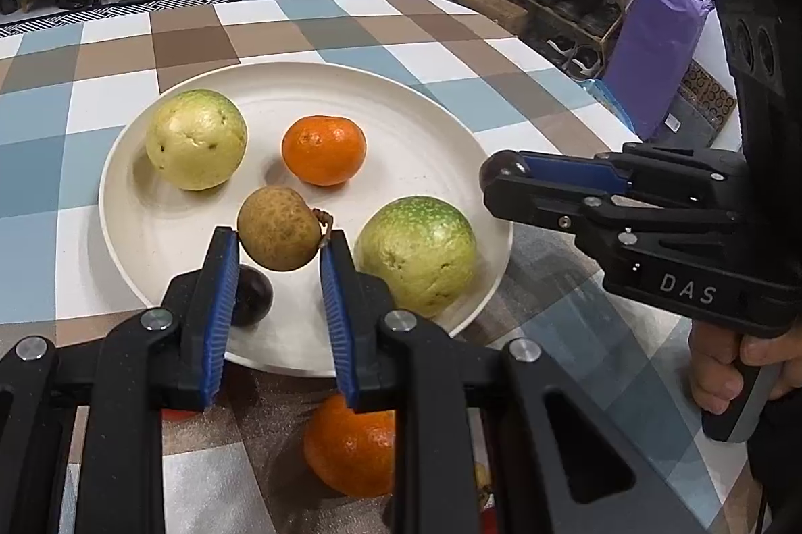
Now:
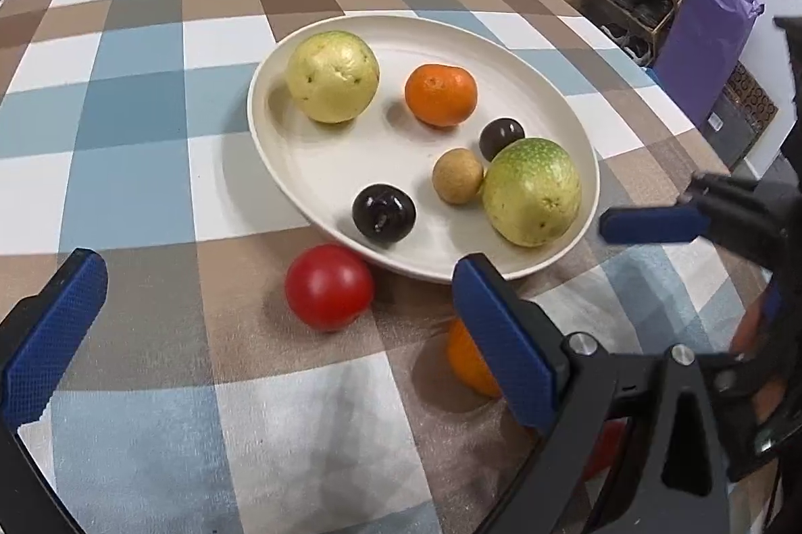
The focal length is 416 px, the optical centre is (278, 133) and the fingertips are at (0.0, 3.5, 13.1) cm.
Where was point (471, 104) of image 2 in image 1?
[357, 158]
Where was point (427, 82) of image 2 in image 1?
[301, 139]
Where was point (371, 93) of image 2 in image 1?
[236, 156]
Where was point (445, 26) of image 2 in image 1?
[340, 68]
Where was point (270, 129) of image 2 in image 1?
[131, 200]
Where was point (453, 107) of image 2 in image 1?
[331, 163]
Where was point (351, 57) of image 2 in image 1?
[206, 120]
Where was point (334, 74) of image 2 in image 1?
[185, 141]
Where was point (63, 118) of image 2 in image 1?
out of view
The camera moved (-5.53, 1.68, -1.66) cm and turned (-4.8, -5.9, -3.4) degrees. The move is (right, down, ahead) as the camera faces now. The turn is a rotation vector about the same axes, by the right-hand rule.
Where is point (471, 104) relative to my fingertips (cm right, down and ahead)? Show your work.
Same point in image 1: (357, 158)
Lens distortion: too large to triangulate
Estimated depth ≈ 24.5 cm
Right of the camera ≈ 12.4 cm
Down from the camera ≈ -1.8 cm
From the fingertips = (right, down, depth) − fingertips = (12.4, -1.8, 24.5) − (0.0, 3.5, 13.1) = (12.4, -5.3, 11.4) cm
Would the fingertips close on that exact spot? no
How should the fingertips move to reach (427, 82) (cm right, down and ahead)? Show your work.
Same point in image 1: (301, 139)
Lens distortion: too large to triangulate
Estimated depth ≈ 24.7 cm
Right of the camera ≈ 9.3 cm
Down from the camera ≈ -3.2 cm
From the fingertips = (right, down, depth) − fingertips = (9.3, -3.2, 24.7) − (0.0, 3.5, 13.1) = (9.3, -6.7, 11.6) cm
Would the fingertips close on that exact spot? no
